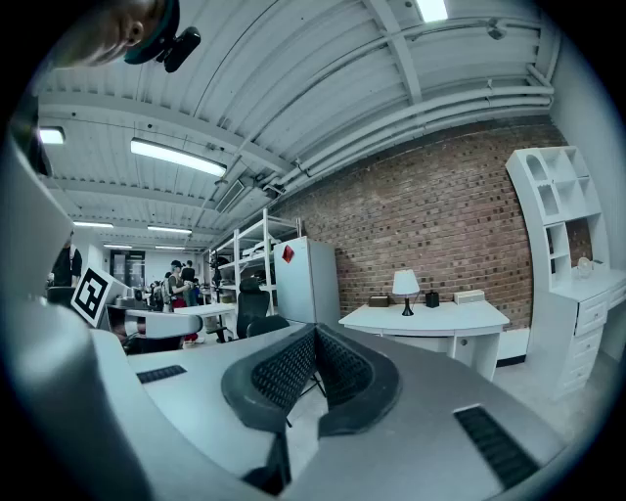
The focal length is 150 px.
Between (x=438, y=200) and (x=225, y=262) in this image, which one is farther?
(x=225, y=262)

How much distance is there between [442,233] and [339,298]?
139.8cm

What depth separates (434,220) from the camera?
4.031 ft

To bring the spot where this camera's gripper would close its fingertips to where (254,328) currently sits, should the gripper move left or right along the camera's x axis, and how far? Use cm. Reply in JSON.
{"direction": "left", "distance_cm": 51.4}

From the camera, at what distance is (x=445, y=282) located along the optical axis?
113.5 centimetres

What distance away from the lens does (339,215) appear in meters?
1.929

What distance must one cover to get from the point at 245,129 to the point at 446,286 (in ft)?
9.508

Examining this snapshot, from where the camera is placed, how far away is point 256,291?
1.588m

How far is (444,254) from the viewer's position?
1159 mm

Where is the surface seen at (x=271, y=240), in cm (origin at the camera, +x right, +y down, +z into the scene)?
(-58.3, -13.6, 191.3)

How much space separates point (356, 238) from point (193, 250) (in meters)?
6.141

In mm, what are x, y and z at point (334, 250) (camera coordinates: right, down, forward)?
(239, -5, 1869)

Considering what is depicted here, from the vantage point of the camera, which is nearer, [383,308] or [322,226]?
[383,308]

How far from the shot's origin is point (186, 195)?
248.9cm

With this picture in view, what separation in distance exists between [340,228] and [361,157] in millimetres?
1019

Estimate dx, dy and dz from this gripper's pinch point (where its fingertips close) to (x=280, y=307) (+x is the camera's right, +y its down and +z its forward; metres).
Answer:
(-0.396, 0.607, 1.503)

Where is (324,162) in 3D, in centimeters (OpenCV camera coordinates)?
(11.8, -115.4, 177.7)

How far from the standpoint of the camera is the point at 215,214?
3641 millimetres

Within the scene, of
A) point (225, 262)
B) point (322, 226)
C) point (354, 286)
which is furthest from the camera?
point (225, 262)

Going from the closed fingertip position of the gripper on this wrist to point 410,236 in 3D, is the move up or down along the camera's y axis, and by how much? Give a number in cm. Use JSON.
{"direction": "up", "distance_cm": 20.0}

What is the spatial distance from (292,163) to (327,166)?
30.42 inches

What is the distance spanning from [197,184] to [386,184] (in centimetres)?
326.7

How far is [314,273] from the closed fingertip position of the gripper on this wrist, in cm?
136.3

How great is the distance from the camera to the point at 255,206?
293.7 centimetres

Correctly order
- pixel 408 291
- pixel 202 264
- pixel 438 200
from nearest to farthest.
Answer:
pixel 408 291
pixel 438 200
pixel 202 264

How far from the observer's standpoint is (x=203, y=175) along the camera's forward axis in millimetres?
2110

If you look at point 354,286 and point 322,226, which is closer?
point 354,286
